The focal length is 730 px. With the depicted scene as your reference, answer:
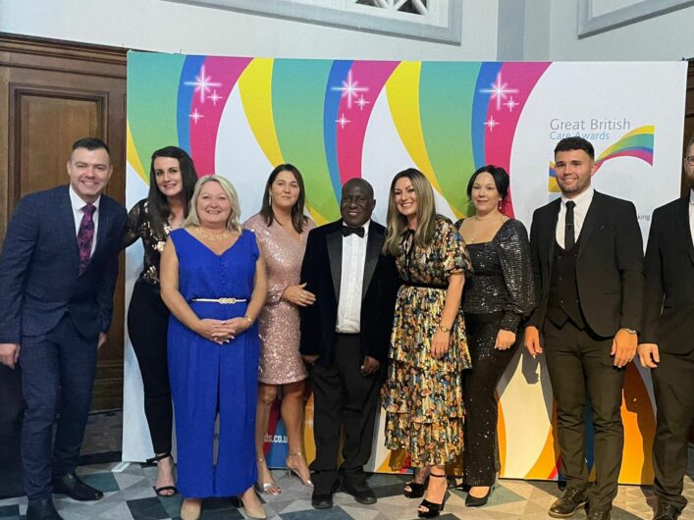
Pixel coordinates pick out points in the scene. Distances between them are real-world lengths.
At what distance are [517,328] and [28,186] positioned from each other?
3.51 meters

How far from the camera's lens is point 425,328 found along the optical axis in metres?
3.46

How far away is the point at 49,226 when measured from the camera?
3330 millimetres

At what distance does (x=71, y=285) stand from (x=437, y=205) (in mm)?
1894

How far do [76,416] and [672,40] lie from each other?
180 inches

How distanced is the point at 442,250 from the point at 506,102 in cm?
104

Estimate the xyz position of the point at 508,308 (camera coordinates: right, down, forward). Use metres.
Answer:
(0.78, 0.23, 3.50)

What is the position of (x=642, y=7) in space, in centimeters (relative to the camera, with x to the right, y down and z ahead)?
(220, -189, 533)

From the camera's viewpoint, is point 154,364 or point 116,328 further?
point 116,328

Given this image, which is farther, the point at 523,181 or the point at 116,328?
the point at 116,328

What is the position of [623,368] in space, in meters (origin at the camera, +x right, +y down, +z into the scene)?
(1.28, 0.50, 3.33)

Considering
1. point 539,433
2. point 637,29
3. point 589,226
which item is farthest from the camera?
point 637,29

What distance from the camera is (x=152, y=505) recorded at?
3628mm

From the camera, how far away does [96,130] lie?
17.3 ft

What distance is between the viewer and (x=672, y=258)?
3181 millimetres

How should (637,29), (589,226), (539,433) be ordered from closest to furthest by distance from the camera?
(589,226), (539,433), (637,29)

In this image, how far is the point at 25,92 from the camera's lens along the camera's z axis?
5085 millimetres

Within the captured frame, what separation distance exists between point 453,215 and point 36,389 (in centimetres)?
222

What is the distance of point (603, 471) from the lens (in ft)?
10.8

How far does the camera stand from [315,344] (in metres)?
3.63

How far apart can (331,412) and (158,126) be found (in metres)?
1.81

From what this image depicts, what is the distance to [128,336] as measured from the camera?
13.0 ft

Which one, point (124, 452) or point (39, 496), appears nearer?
point (39, 496)
